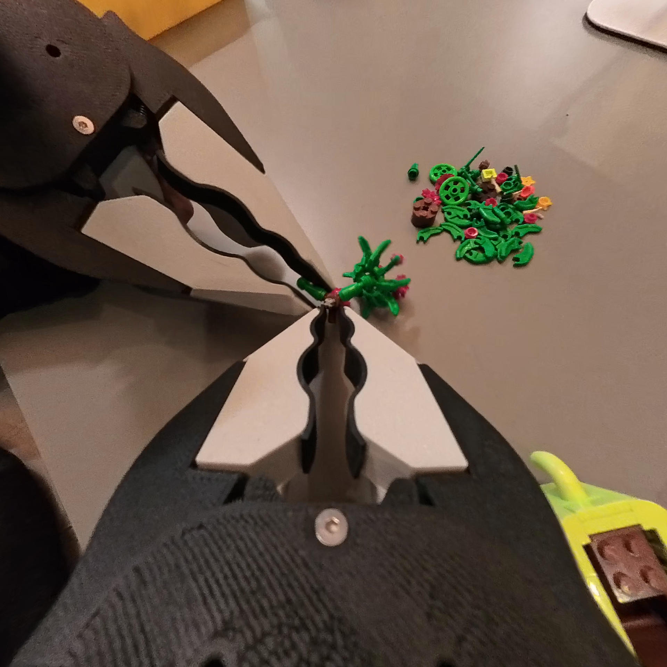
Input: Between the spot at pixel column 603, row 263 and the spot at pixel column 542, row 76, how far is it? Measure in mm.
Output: approximately 179 millimetres
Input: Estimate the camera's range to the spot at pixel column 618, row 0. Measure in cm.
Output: approximately 24.7 centimetres
